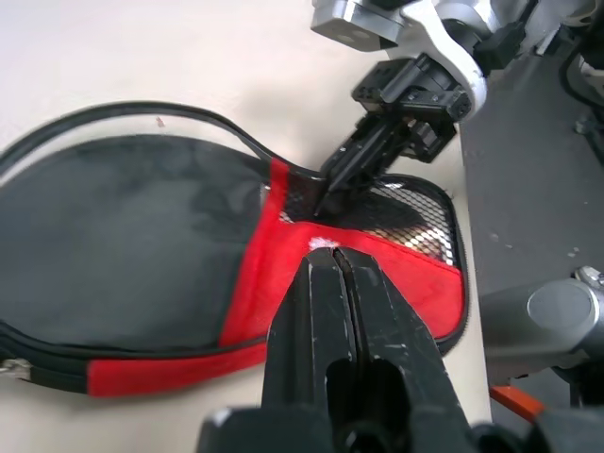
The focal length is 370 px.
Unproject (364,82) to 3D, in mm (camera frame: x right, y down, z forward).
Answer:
(37, -88, 222)

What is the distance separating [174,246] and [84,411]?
9.0 centimetres

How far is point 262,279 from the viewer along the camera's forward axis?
0.203m

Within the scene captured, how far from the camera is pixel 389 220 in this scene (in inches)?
9.31

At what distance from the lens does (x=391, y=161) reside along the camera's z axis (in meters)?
0.225

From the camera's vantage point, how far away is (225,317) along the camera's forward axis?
190 millimetres

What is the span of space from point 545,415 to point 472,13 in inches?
8.55

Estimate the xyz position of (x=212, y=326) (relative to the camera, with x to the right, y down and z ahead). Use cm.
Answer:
(-4.5, 4.9, 18.6)

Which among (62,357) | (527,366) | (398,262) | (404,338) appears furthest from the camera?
(527,366)

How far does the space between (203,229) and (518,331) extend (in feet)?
1.108

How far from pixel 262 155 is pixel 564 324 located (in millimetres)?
325

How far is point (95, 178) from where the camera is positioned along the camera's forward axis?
0.739 ft

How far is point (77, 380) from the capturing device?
6.03 inches

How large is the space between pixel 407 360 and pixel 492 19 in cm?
21.8

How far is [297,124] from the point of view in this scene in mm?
326

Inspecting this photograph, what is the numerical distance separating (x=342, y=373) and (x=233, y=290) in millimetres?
146

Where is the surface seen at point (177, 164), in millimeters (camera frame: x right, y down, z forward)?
(-83, -42, 245)

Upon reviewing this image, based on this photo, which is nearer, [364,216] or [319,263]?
[319,263]

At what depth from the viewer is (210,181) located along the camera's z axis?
0.244 m

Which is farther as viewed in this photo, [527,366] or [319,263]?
[527,366]

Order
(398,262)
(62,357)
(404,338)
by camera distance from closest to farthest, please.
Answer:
1. (404,338)
2. (62,357)
3. (398,262)

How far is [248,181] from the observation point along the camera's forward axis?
24.8 cm

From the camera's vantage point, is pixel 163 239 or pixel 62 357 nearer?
pixel 62 357
